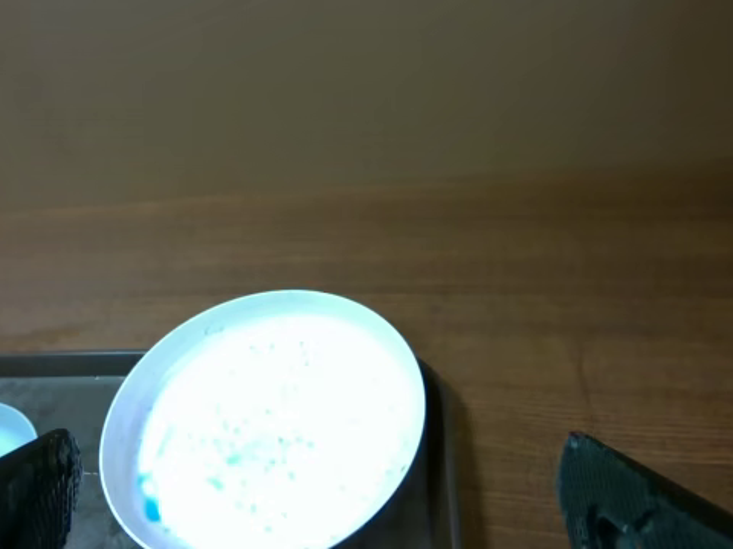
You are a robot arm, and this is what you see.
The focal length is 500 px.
I want to know how far the spot at <486, 182> is from the camera. Report lengths in mm. No need to be exact. Return JSON. -> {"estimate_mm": 576}
How far apart, point to point, are the spot at <677, 154> and the spot at <139, 64> in mm? No need to be exact. Return JSON. -> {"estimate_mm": 608}
Say the depth of the spot at <553, 34>. Report lengths in mm. No need to be exact. Return JSON. -> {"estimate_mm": 507}
How far off is the spot at <300, 446> from whoever took this picture in mm? No need to be exact. Return JSON. -> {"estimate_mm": 280}
Pick the nearer of the spot at <677, 154> and the spot at <14, 478>. Return JSON. -> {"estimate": "spot at <14, 478>"}
How far does the camera sit from the spot at <242, 449> in mm? No need to be exact. Return JSON. -> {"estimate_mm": 279}
What depth does the camera see the spot at <139, 64> at in mm? No need to be exact. Return JSON. -> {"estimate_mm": 549}
How far apart, point to point, are the spot at <242, 449> and the spot at <486, 182> in mm? No need to be exact. Return JSON. -> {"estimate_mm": 415}
